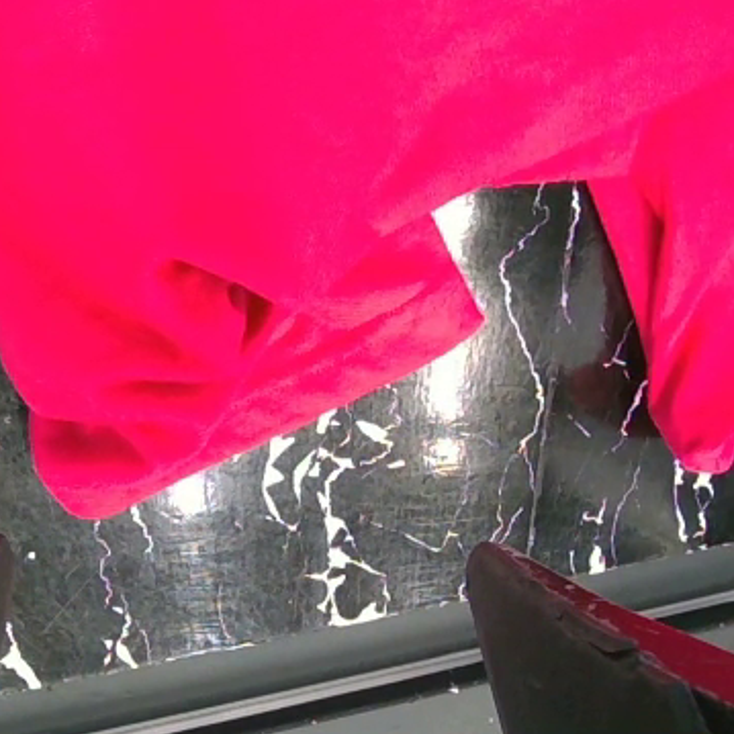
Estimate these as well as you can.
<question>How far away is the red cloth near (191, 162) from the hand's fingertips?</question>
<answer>9.0 cm.</answer>
